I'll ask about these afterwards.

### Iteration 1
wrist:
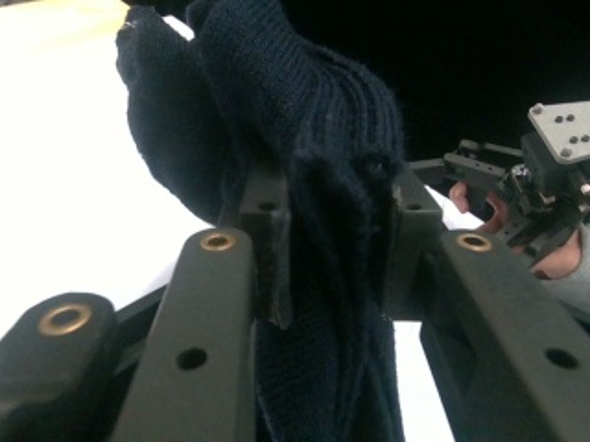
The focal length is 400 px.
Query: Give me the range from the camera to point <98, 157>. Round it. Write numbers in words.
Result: thirty-one centimetres
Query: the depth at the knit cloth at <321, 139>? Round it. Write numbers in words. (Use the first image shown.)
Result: nine centimetres

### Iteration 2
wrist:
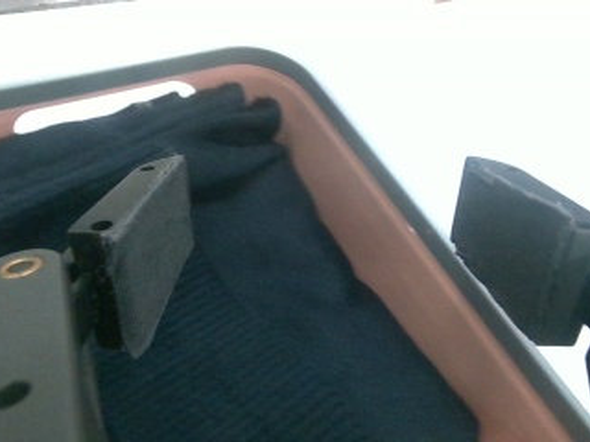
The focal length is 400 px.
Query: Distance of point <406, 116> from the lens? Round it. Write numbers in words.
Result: thirty-three centimetres
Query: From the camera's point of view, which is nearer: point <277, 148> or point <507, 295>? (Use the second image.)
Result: point <507, 295>
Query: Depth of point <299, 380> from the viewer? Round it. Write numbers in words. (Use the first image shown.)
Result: nine centimetres
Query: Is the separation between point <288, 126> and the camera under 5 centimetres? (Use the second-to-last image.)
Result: no
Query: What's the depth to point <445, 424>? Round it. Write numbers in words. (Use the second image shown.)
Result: eighteen centimetres
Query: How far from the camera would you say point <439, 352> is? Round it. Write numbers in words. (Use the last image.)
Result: nineteen centimetres
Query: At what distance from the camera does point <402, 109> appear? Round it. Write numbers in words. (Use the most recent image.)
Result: thirty-four centimetres
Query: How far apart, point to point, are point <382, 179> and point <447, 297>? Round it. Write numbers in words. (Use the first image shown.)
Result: three centimetres
